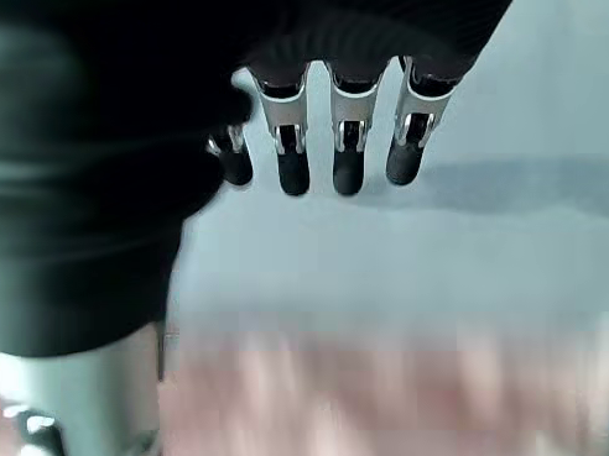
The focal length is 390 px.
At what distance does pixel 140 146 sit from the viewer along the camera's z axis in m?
0.055

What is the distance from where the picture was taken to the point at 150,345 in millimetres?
72

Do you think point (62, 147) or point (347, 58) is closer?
point (62, 147)

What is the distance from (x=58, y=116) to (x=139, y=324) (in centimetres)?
3.5

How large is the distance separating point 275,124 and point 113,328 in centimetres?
10.8

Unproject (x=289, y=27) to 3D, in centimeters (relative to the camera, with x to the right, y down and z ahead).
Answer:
(-0.3, -3.5, 6.9)

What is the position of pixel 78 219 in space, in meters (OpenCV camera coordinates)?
(-0.030, -0.001, 0.054)

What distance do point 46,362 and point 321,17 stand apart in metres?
0.072

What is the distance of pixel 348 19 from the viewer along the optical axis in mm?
72

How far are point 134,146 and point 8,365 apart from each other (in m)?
0.040

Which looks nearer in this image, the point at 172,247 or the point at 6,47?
the point at 6,47

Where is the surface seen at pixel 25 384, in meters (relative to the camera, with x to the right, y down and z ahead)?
(-0.043, 0.024, 0.062)

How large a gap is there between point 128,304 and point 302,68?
8.0 centimetres

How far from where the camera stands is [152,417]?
0.261ft

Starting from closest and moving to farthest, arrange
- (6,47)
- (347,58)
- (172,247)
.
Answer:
(6,47), (172,247), (347,58)

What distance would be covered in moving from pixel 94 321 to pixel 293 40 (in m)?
0.061

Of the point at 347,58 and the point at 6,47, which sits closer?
the point at 6,47

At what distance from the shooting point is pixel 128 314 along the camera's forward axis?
6.4 cm

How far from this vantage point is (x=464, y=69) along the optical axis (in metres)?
0.105

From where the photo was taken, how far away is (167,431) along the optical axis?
20.2cm

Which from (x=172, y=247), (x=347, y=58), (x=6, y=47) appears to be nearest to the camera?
(x=6, y=47)

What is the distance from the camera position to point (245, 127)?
210 mm

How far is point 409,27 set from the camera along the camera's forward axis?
0.249ft
